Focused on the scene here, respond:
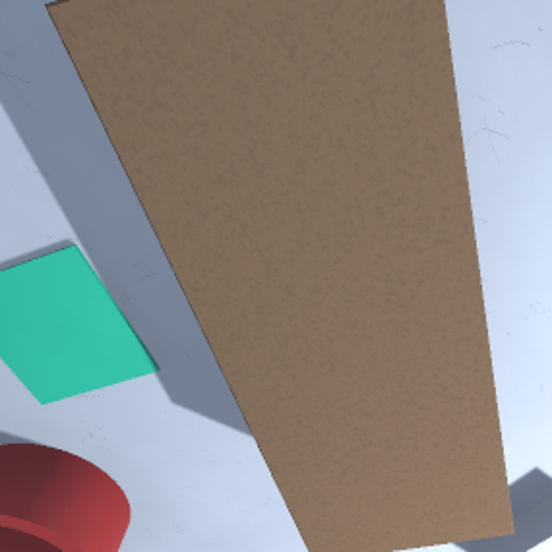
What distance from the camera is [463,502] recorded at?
221 mm

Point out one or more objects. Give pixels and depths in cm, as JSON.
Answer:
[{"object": "block", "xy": [539, 545], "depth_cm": 28.1}, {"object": "box", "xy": [316, 212], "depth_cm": 17.5}, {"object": "tile", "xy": [55, 326], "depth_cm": 28.5}]

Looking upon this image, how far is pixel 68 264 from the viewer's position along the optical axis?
10.57 inches

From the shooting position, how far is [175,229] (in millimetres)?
184

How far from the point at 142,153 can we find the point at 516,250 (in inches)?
6.00

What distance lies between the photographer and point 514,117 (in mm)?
215

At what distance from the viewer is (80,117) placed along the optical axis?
0.792 ft

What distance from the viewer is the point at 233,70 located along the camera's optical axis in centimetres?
16.2

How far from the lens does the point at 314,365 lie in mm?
200

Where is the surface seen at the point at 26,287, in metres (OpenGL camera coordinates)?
(-0.108, -0.008, -0.277)

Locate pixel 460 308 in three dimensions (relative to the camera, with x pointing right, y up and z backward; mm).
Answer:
(61, -11, -182)

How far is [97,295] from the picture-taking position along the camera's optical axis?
0.27 metres
